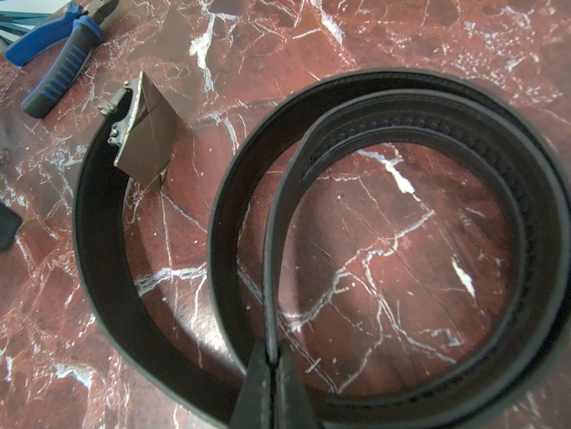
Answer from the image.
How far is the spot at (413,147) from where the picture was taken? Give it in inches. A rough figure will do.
6

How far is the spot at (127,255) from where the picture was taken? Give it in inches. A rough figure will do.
7

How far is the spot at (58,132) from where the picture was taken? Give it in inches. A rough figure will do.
9

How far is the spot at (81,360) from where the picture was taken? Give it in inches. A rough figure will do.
6

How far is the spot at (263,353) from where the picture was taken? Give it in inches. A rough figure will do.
3

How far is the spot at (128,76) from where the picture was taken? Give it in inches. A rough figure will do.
9

